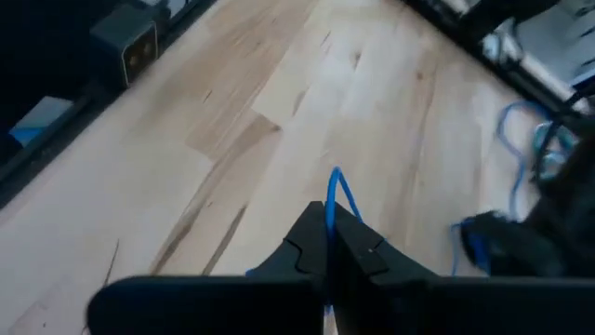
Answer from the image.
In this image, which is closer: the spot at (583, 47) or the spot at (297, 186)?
spot at (297, 186)
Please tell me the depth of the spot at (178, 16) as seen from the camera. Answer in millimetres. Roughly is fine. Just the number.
309
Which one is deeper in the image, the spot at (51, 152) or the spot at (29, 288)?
spot at (51, 152)
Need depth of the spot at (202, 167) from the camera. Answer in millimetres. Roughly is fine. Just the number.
261
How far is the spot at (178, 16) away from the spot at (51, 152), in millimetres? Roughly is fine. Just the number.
182
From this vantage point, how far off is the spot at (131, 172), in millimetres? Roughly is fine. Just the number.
234
